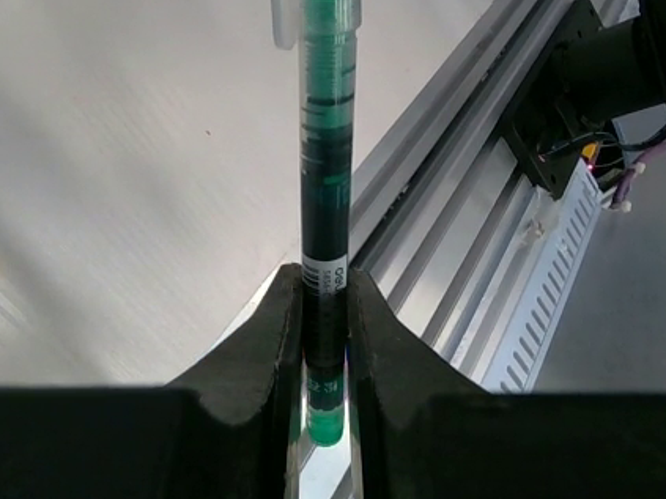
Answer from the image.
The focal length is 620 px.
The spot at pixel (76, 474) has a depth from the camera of 0.033 m.
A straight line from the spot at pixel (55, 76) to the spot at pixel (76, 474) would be 0.208 m long.
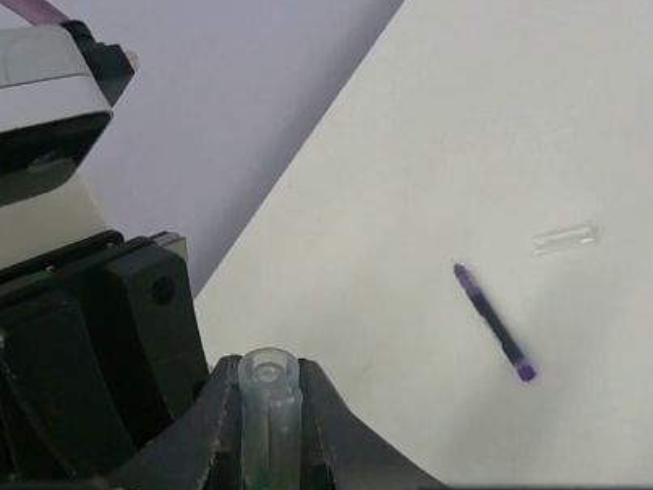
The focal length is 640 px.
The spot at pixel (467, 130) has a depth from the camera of 0.572 m.
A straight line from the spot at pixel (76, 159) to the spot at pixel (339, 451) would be 0.104 m long.
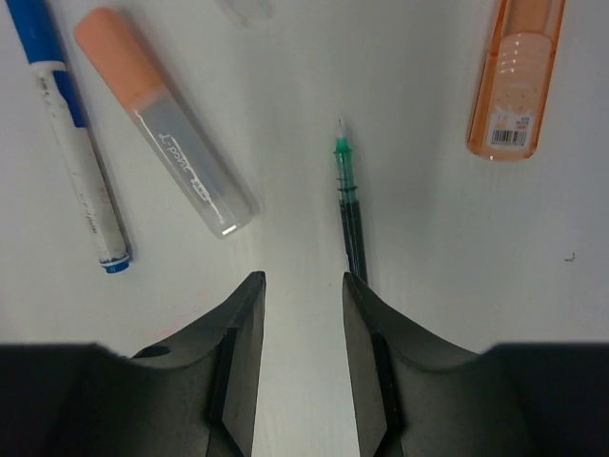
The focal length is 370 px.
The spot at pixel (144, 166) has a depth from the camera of 0.201 m.
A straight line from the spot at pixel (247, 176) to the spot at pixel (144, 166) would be 0.059 m long.
